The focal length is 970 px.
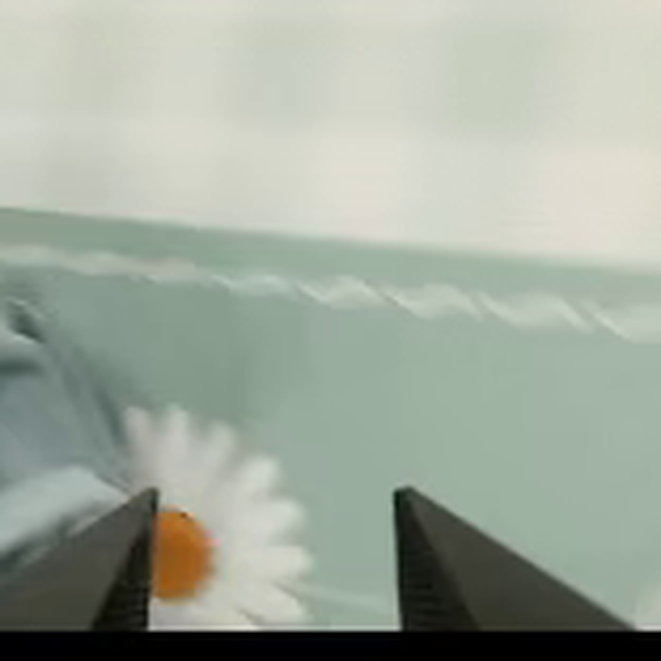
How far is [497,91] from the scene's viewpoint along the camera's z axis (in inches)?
13.03

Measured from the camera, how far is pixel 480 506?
0.35m

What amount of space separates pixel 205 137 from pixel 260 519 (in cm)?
15.0

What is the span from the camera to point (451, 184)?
340 millimetres

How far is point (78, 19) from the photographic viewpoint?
385 mm

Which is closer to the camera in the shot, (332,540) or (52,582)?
(52,582)

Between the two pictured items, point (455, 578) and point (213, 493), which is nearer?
point (455, 578)

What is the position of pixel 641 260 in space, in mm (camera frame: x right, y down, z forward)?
(100, -23, 321)

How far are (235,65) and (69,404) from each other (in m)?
0.15

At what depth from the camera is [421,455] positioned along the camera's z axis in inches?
13.99

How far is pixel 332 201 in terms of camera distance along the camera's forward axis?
0.36 meters

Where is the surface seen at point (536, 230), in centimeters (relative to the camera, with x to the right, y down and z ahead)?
(6.9, -3.4, 33.2)

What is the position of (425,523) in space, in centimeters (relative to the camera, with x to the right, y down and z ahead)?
(1.7, 3.5, 17.5)

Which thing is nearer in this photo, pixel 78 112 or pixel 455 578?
pixel 455 578

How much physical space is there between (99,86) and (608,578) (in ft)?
0.87

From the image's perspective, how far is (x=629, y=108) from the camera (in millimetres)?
317

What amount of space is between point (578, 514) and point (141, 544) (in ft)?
0.67

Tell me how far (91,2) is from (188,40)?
47mm

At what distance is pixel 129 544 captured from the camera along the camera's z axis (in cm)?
16.3

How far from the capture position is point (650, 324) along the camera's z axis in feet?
1.06

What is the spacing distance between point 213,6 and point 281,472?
180mm
